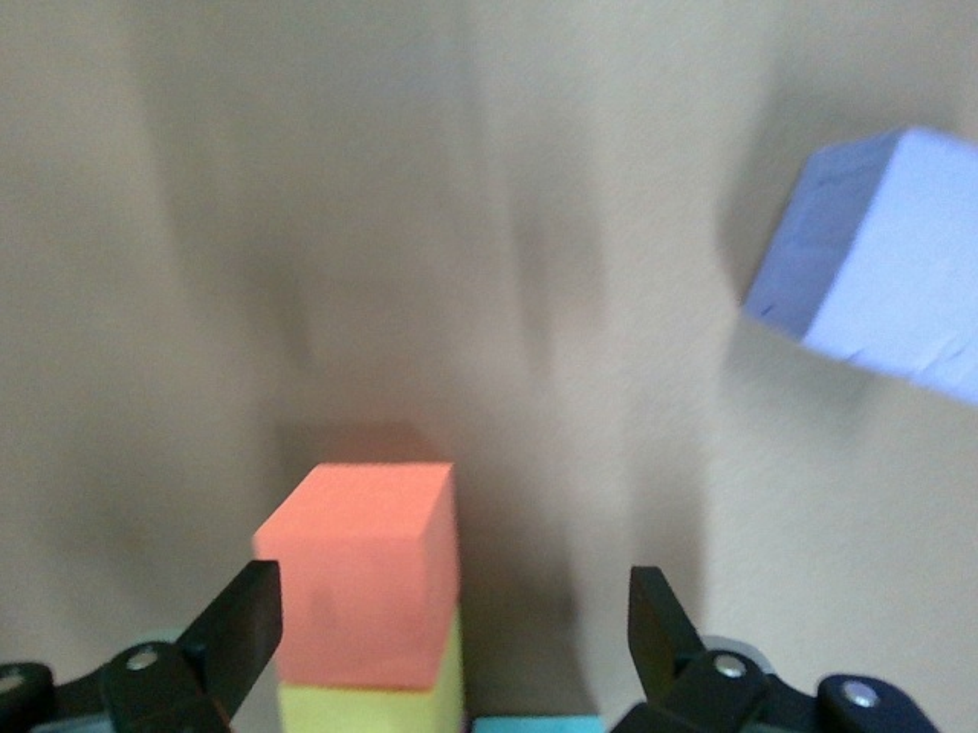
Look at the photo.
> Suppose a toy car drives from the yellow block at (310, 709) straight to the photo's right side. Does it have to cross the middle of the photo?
yes
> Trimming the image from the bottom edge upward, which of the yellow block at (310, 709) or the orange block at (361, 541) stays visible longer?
the orange block
